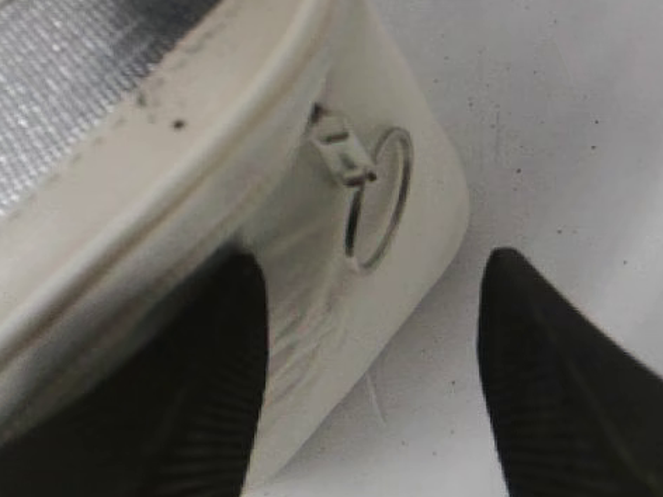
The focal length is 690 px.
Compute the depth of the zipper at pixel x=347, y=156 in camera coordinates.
The zipper at pixel x=347, y=156 sits about 4.5 inches away.
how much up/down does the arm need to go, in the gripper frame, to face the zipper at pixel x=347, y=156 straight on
The zipper at pixel x=347, y=156 is 1.1 inches up.
